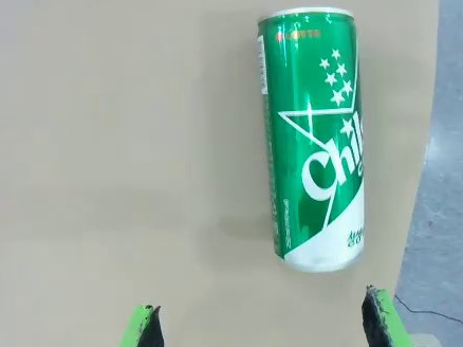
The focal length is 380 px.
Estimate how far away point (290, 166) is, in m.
0.19
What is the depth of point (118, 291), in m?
0.26
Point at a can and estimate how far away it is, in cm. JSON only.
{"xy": [309, 73], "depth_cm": 17.7}
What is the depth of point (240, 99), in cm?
22.8
